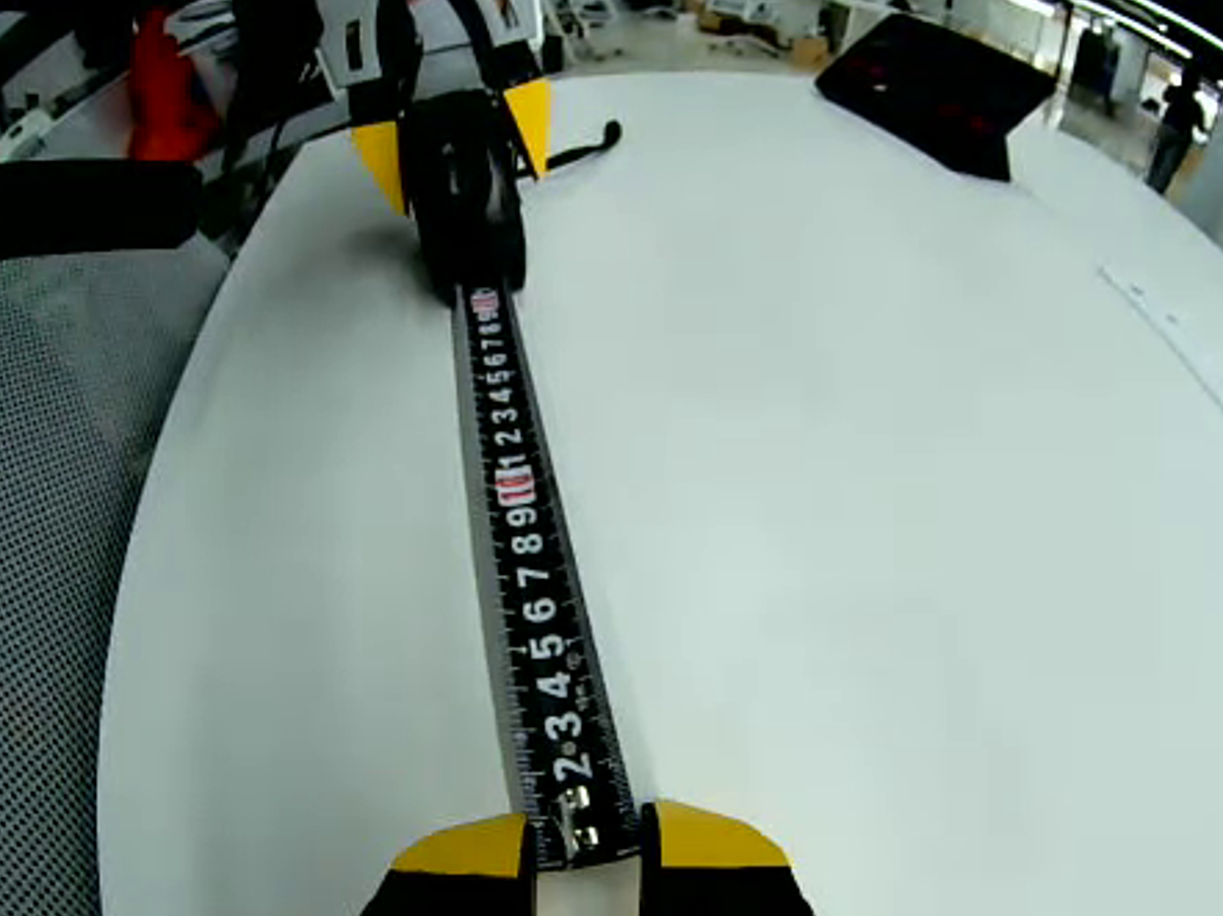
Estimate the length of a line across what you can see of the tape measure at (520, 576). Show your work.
Physical span ≈ 2.6 cm
Edge pixels: (483, 586), (574, 563)
Span in pixels = √((574 − 483)² + (586 − 563)²) = 94 px
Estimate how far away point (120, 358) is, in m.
0.23
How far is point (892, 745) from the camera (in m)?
0.13
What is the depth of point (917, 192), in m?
0.30
